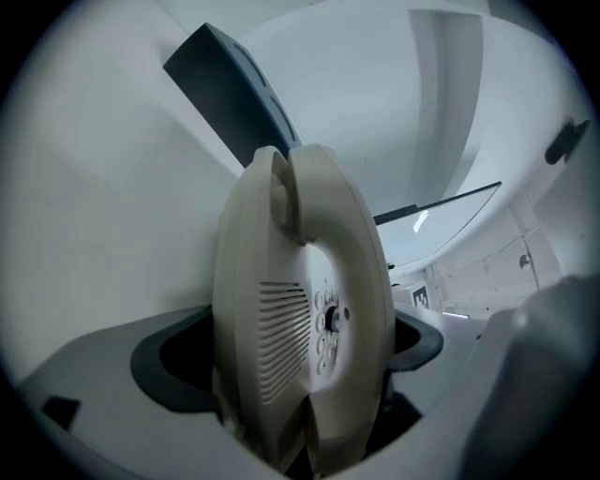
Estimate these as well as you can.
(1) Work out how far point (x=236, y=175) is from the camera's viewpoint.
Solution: 6.2 inches
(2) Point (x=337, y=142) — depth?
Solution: 20.0 inches
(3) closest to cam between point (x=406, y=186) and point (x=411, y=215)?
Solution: point (x=411, y=215)
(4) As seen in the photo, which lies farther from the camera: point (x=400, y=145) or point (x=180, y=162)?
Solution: point (x=400, y=145)
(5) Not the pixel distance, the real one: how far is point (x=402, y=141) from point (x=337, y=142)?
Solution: 12.5 inches
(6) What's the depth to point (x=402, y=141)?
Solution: 19.1 inches
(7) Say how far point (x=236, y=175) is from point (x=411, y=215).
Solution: 22.8 inches
